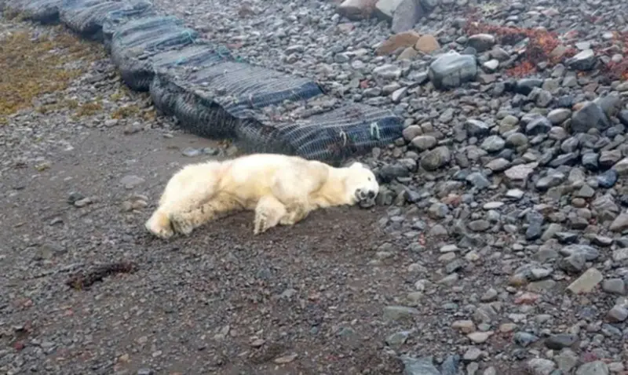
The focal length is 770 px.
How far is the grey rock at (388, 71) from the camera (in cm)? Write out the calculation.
Endpoints: (372, 70), (401, 72)
Physical size ≈ 36.5 cm
Size in pixels = √((401 - 372)² + (72 - 70)²) = 29 px
Distance from the camera = focal length · physical size / size in pixels = 770 · 36.5 / 29 = 969.1 cm
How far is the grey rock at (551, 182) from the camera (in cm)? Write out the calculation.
Endpoints: (534, 187), (564, 174)
Physical size ≈ 26.9 cm
Size in pixels = √((564 - 534)² + (187 - 174)²) = 33 px
Distance from the camera = focal length · physical size / size in pixels = 770 · 26.9 / 33 = 627.7 cm
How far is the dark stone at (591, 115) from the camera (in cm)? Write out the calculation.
Endpoints: (570, 121), (609, 121)
Physical size ≈ 34.9 cm
Size in pixels = 609 - 570 = 39 px
Distance from the camera = focal length · physical size / size in pixels = 770 · 34.9 / 39 = 689.1 cm
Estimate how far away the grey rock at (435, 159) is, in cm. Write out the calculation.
Endpoints: (419, 165), (451, 151)
Physical size ≈ 32.2 cm
Size in pixels = √((451 - 419)² + (165 - 151)²) = 35 px
Distance from the camera = focal length · physical size / size in pixels = 770 · 32.2 / 35 = 708.4 cm
